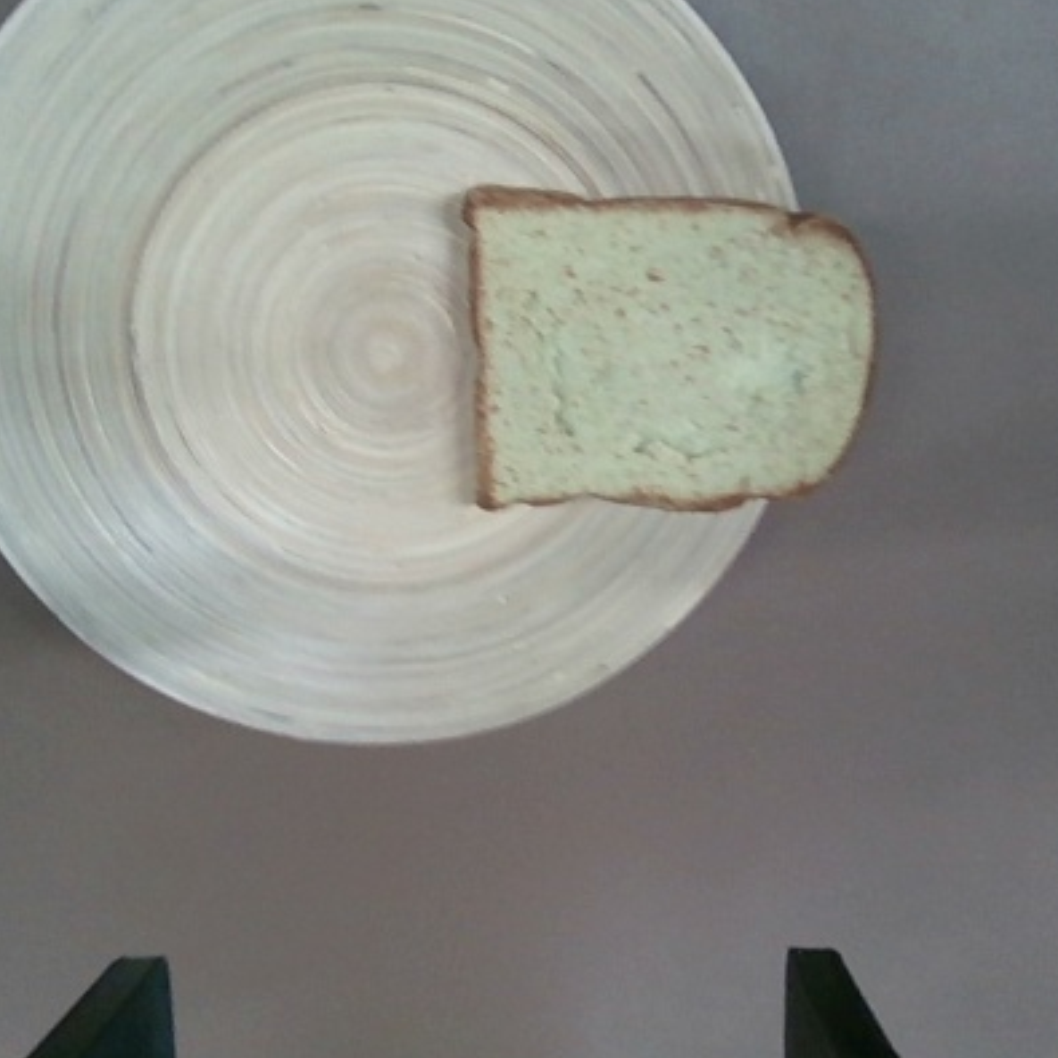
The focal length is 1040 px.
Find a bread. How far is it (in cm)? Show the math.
Location: (673, 352)
Edge pixels: (478, 347), (874, 353)
Apparent span = sqrt((874 - 478)^2 + (353 - 347)^2) = 396 px
Physical span ≈ 14.1 cm
Distance = focal length * physical span / apparent span = 1040 * 14.1 / 396 = 37.0 cm
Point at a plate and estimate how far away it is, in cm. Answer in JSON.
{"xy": [287, 435], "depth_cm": 39.4}
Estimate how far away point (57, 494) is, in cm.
36.6
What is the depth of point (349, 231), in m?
0.37
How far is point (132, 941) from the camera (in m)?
0.47
